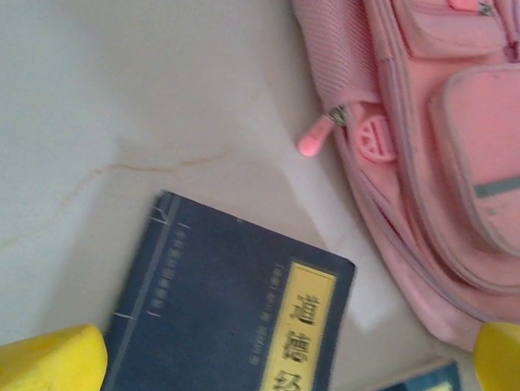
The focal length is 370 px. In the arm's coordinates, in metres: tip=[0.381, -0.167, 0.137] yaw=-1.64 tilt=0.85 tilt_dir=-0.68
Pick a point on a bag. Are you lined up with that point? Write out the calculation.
Bag: at (469, 141)
Where the gripper would land, going straight down: (171, 316)
Gap right in the image ≈ 0.179 m
Gap up in the image ≈ 0.108 m
Image right, in the arm's axes = (cos(yaw), sin(yaw)) = (cos(-1.64), sin(-1.64)) = (-0.069, -0.998)
Image up, in the arm's axes = (-sin(yaw), cos(yaw)) = (0.998, -0.069)
Move = gap right * image right + gap up * image up = 0.179 * (-0.069, -0.998) + 0.108 * (0.998, -0.069) = (0.095, -0.186) m
Target = tip + move = (0.381, -0.167) + (0.095, -0.186) = (0.476, -0.353) m
Length of the move = sqrt(0.095^2 + (-0.186)^2) = 0.209 m
Lined up (within 0.02 m)? 0.209 >= 0.02, so no
